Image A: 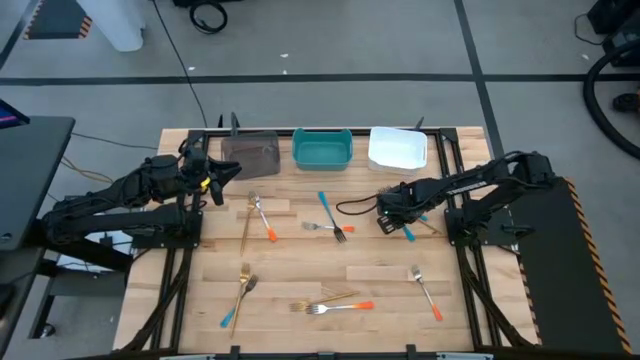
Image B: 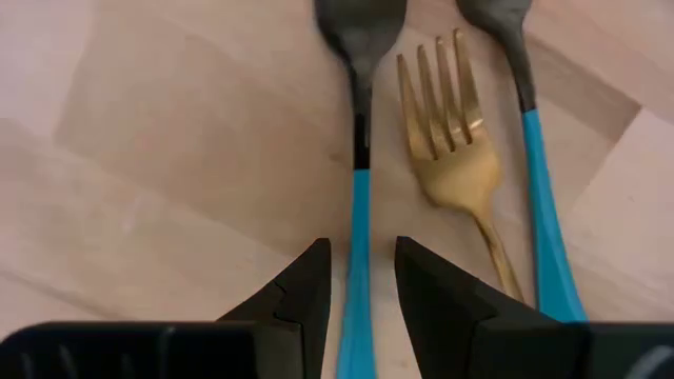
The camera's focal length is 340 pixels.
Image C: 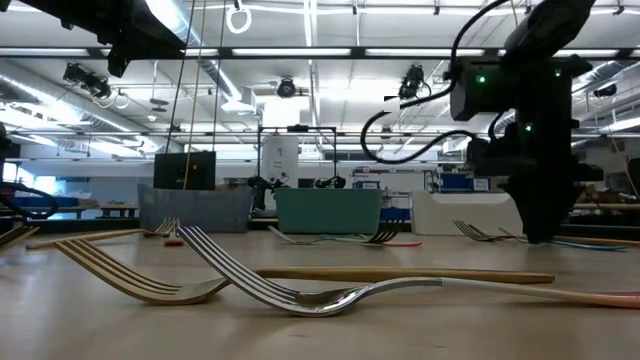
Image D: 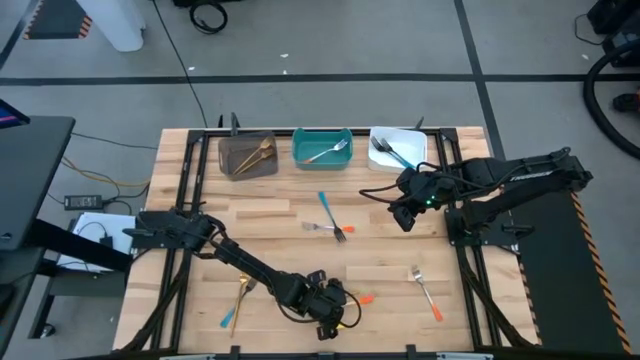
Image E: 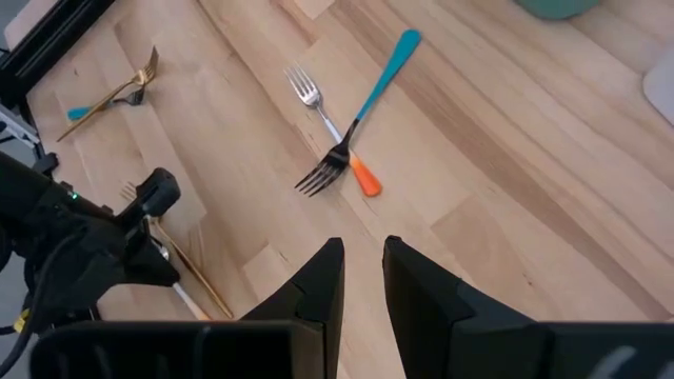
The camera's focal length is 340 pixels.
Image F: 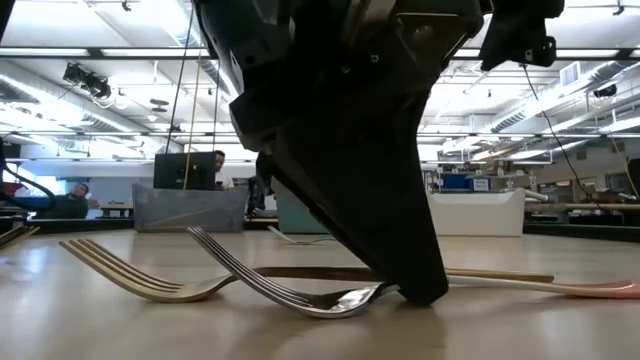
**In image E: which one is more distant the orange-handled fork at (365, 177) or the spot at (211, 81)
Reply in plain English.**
The spot at (211, 81), I'd say.

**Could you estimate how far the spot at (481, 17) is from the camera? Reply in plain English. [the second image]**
The depth is 9.3 cm.

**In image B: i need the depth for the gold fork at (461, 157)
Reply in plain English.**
Roughly 10.2 cm.

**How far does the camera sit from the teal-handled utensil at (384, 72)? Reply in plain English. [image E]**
34.8 cm, roughly.

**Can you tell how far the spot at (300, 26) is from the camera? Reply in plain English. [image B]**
Close to 9.4 cm.

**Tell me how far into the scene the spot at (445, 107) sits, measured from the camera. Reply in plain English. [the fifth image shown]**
I'd say 32.2 cm.

